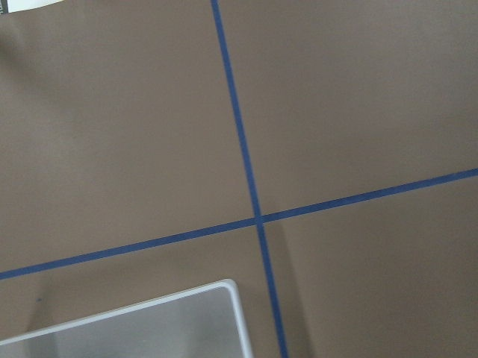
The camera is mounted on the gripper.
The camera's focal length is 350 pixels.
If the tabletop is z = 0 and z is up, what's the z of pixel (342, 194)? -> Approx. 0.0 cm
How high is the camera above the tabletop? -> Approx. 48.0 cm
